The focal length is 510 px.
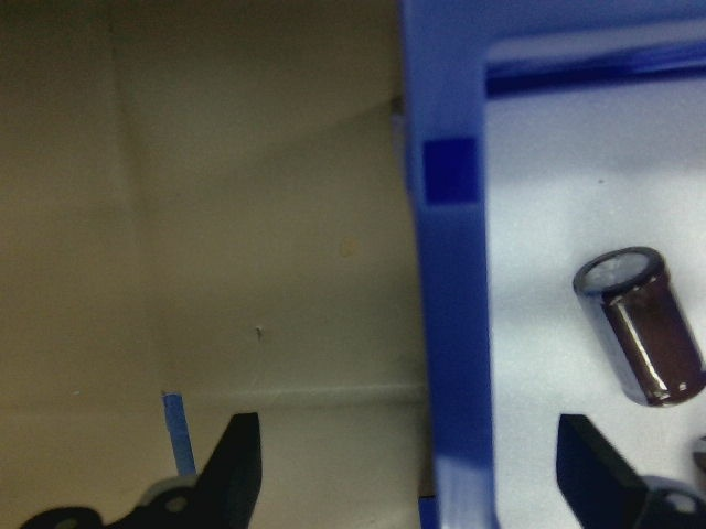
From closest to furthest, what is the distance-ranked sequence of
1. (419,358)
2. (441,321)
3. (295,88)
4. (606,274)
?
(441,321) → (606,274) → (295,88) → (419,358)

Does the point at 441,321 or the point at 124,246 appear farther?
the point at 124,246

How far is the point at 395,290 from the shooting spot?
231 millimetres

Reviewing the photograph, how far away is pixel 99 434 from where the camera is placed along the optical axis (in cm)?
25.7

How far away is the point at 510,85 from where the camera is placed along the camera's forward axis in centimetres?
18.5

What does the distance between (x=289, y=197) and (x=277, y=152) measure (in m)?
0.02

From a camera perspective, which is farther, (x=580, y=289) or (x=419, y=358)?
(x=419, y=358)

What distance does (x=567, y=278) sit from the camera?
0.20m

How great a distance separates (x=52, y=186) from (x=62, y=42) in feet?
0.20

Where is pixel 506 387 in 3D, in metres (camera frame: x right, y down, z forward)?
(0.064, 0.052, 0.218)

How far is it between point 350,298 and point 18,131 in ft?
0.52

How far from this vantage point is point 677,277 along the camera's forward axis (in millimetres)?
199

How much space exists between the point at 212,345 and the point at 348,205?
9.3 cm

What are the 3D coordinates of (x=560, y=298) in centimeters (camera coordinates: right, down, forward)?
(8.2, 1.3, 20.5)

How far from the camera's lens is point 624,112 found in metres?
0.18

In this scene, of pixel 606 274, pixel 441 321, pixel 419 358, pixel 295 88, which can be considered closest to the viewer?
pixel 441 321

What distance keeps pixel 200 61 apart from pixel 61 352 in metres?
0.15

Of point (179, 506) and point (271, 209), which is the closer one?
point (179, 506)

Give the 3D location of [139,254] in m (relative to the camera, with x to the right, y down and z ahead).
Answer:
(-0.098, -0.005, 0.229)

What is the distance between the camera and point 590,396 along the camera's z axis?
21.6cm

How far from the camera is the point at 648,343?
0.17 m

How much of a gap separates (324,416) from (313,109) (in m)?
0.14

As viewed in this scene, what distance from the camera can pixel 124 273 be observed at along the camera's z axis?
0.762 feet
